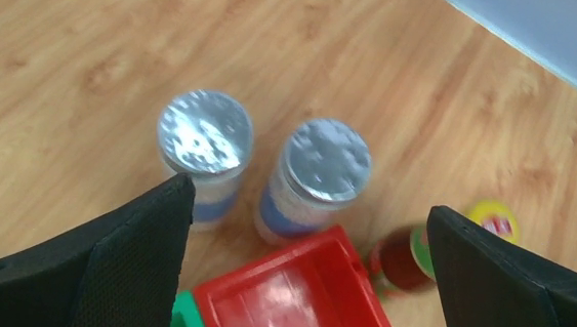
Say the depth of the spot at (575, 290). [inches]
2.9 inches
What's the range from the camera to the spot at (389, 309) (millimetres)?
405 millimetres
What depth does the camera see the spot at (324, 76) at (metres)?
0.484 metres
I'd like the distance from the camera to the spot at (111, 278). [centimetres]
9.3 centimetres
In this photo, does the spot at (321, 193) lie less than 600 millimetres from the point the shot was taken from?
yes
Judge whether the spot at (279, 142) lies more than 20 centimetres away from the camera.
yes
